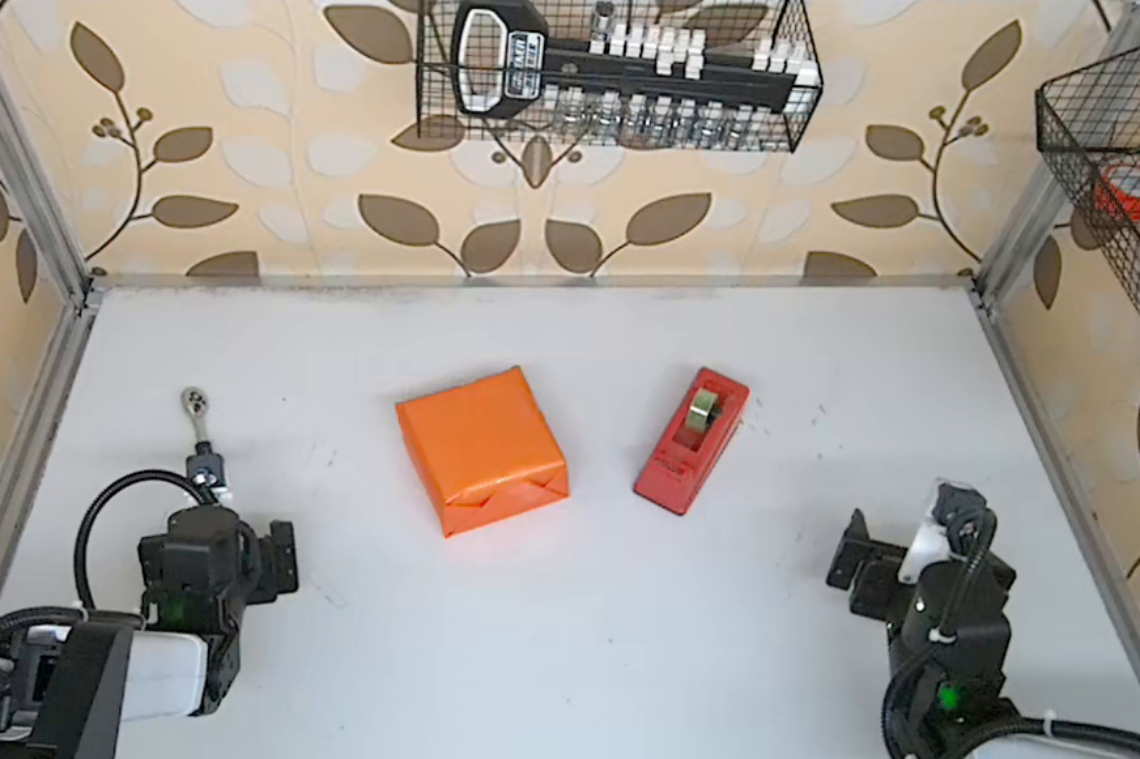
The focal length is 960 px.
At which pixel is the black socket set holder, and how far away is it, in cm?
(502, 55), 85.2 cm
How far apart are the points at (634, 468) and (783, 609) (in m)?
0.21
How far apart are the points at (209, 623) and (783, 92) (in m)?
0.67
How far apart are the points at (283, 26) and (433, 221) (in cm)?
30.1
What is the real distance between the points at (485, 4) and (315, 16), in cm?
24.4
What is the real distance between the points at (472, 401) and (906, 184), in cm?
58.1
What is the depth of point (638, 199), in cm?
115.9
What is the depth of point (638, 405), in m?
1.07
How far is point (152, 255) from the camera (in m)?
1.23
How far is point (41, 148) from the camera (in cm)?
111.6
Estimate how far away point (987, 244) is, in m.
1.22
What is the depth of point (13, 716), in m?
0.52
